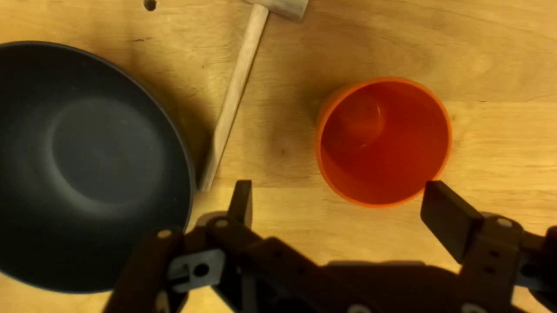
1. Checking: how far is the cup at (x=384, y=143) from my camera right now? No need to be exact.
Roughly 252 mm from the viewpoint.
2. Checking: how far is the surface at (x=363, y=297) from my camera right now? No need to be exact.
Roughly 74 mm from the viewpoint.
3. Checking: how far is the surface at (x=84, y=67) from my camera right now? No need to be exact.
Roughly 214 mm from the viewpoint.
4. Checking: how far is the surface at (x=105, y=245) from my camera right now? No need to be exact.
Roughly 271 mm from the viewpoint.
